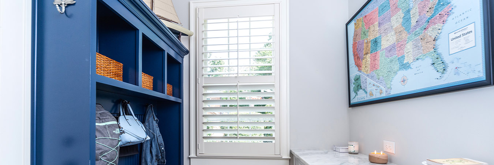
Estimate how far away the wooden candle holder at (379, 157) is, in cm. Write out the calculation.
Endpoints: (368, 156), (388, 158)
Physical span ≈ 12.0 cm
Span in the image = sqrt((388 - 368)^2 + (158 - 156)^2) = 20 px
Focal length ≈ 280 px
Distance from the camera = focal length * physical span / span in the image = 280 * 12.0 / 20 = 168.0 cm
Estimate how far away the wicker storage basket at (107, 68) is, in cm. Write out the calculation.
Endpoints: (96, 53), (122, 81)
Physical span ≈ 17.5 cm
Span in the image = sqrt((122 - 96)^2 + (81 - 53)^2) = 38 px
Distance from the camera = focal length * physical span / span in the image = 280 * 17.5 / 38 = 128.9 cm
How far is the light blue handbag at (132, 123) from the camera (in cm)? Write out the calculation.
Endpoints: (126, 100), (126, 146)
Physical span ≈ 26.2 cm
Span in the image = 146 - 100 = 46 px
Distance from the camera = focal length * physical span / span in the image = 280 * 26.2 / 46 = 159.5 cm
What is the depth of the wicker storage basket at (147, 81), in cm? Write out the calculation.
Endpoints: (141, 72), (152, 90)
Physical span ≈ 12.8 cm
Span in the image = sqrt((152 - 141)^2 + (90 - 72)^2) = 21 px
Distance from the camera = focal length * physical span / span in the image = 280 * 12.8 / 21 = 170.7 cm
